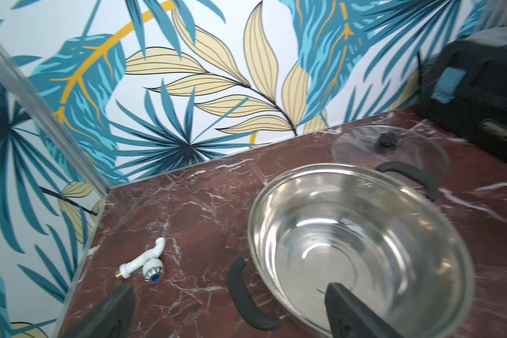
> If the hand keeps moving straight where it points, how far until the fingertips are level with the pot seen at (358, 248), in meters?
about 0.213 meters
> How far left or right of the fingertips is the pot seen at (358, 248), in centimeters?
right: 23.9 centimeters
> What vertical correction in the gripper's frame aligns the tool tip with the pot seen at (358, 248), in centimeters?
down: 18.6 centimeters
